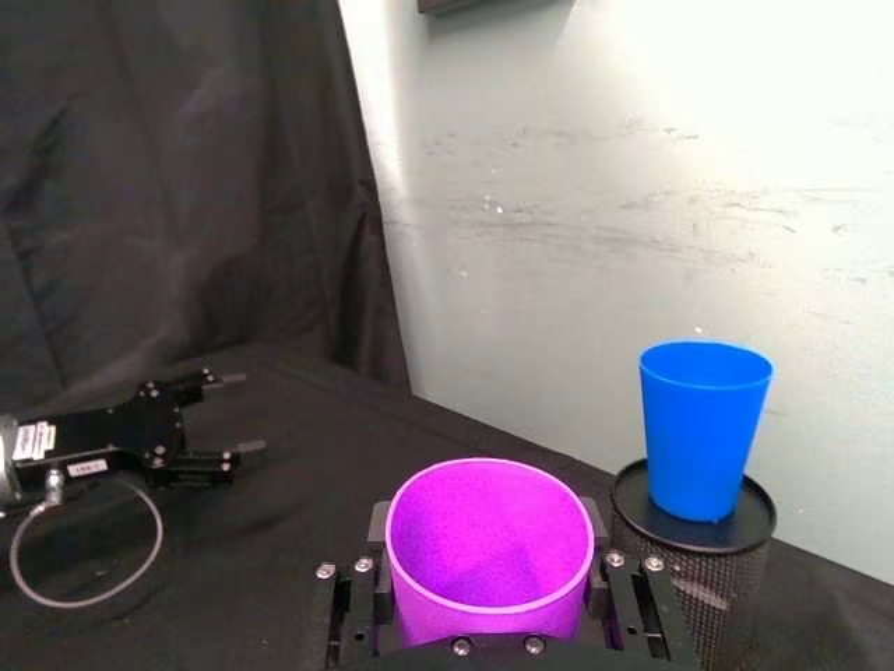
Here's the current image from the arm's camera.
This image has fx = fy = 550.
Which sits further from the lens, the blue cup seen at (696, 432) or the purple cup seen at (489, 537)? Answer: blue cup
